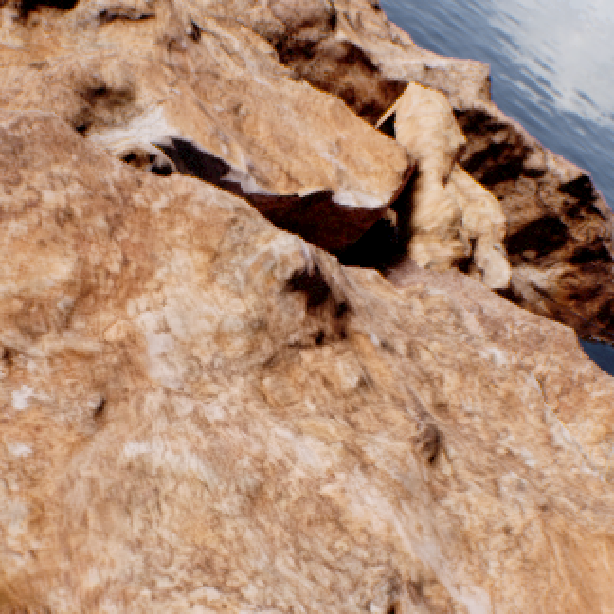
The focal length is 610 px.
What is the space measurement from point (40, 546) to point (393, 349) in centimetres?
1957

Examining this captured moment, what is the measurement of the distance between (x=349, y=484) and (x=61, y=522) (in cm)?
970

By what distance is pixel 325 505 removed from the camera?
19015mm

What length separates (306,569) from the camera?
1640cm

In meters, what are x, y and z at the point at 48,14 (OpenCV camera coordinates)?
(-14.26, -15.57, 34.55)

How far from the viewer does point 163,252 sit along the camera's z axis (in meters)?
24.2

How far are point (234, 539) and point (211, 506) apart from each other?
1295 millimetres

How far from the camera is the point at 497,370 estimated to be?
106 ft

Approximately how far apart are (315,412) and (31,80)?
18894 mm

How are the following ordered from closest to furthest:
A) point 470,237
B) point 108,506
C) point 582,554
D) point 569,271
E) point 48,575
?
point 48,575 → point 108,506 → point 582,554 → point 470,237 → point 569,271

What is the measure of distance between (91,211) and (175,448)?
1007 centimetres

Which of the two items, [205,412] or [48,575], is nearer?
[48,575]

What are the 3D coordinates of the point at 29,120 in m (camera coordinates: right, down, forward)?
(-10.57, -6.90, 23.20)

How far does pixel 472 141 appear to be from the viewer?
62.5 metres

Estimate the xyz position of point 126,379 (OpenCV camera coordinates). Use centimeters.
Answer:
(-603, 245, 1938)

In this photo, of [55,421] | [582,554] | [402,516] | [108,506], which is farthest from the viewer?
[582,554]

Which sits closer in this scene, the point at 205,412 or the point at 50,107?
the point at 205,412

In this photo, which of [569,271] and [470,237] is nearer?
[470,237]

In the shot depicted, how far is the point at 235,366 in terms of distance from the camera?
2267 centimetres

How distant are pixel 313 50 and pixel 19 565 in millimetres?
52974

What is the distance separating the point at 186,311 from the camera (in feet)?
74.6

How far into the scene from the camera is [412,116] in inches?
2142

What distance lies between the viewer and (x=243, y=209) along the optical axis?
2885 centimetres
